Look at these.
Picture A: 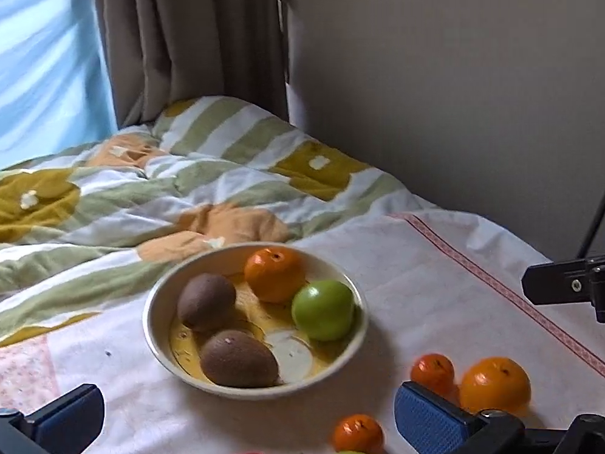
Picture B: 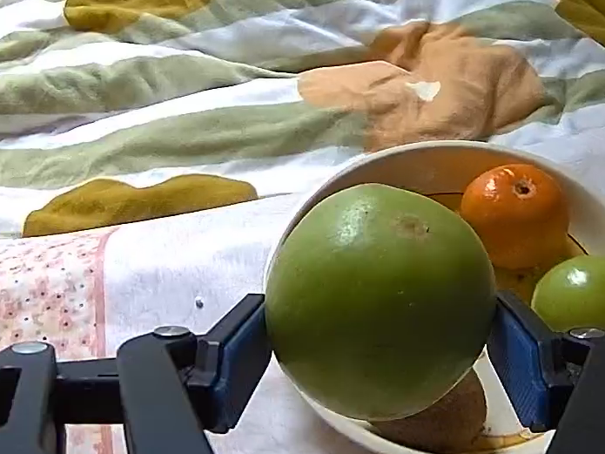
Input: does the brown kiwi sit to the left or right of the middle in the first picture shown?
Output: Left
